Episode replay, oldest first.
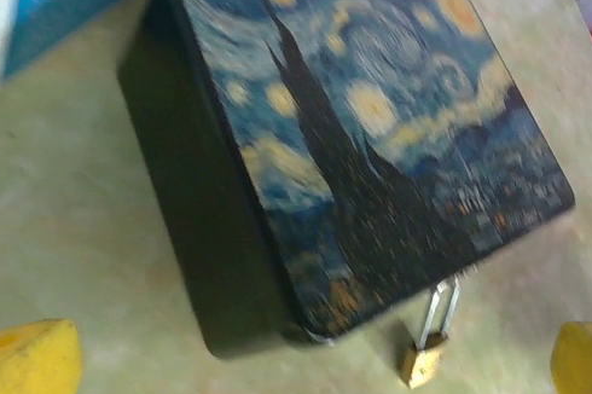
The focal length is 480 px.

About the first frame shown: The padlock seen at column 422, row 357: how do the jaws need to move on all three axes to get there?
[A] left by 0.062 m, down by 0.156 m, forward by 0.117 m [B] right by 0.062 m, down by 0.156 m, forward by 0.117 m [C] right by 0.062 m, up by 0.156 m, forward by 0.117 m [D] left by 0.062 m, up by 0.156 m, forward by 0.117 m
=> [B]
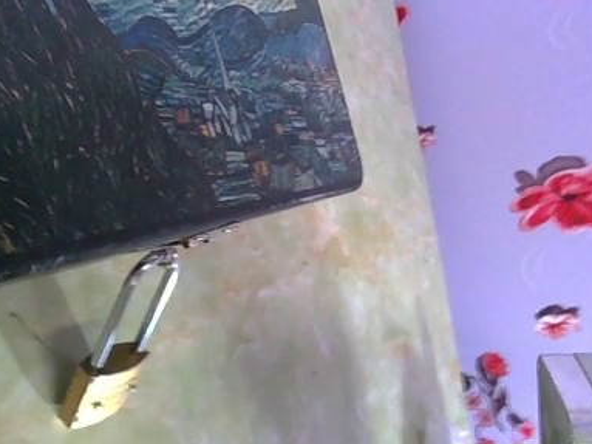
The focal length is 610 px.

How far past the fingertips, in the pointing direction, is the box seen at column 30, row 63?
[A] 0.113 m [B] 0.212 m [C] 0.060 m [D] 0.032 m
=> [C]
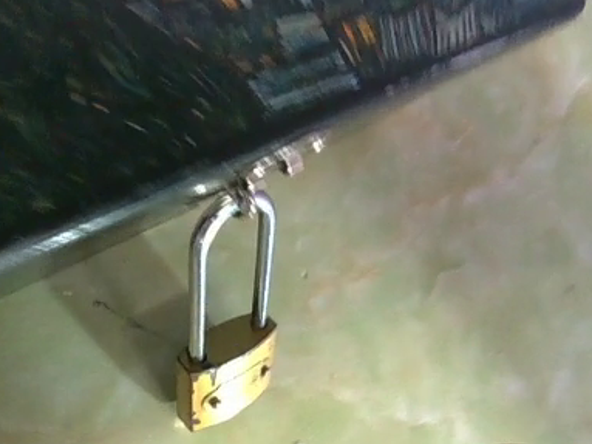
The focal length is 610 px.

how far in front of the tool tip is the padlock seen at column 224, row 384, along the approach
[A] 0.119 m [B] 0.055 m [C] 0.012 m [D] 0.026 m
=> [B]
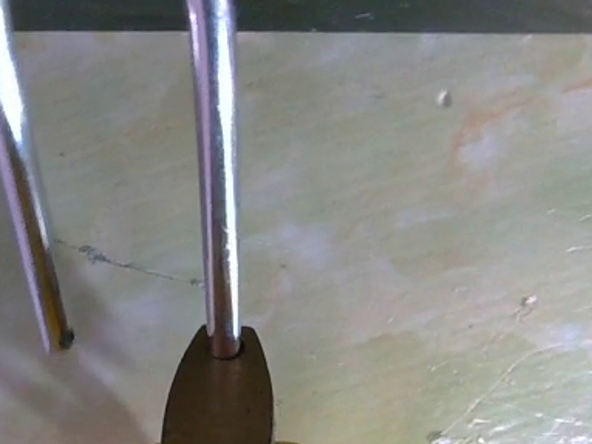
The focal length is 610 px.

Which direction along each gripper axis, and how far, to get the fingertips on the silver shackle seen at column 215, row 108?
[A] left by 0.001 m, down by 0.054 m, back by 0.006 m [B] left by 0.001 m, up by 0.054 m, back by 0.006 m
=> [B]
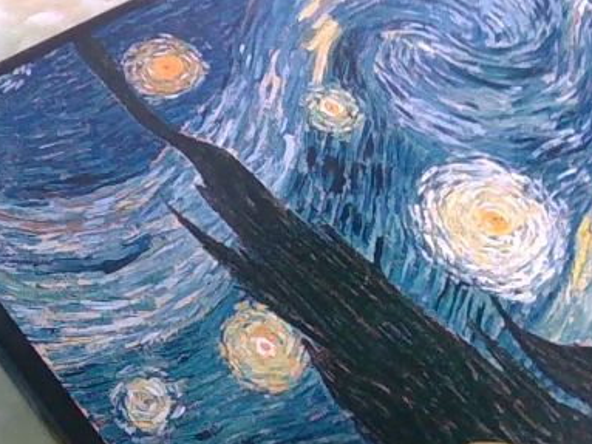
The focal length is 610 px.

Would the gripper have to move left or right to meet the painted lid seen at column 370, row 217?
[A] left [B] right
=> [B]
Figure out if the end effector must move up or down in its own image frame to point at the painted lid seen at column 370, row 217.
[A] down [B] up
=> [B]
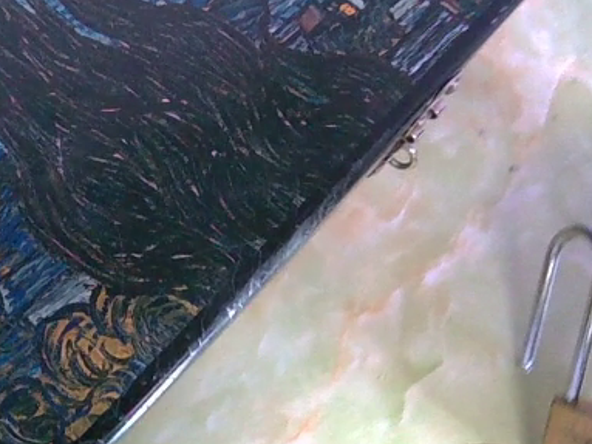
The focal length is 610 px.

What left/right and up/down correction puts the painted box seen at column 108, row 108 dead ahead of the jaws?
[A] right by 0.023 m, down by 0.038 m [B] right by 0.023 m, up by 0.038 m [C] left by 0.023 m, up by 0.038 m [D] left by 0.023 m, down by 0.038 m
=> [C]
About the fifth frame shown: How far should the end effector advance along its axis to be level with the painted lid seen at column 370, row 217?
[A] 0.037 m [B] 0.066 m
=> [A]
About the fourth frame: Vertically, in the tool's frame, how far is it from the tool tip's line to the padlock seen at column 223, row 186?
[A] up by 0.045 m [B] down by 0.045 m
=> [A]
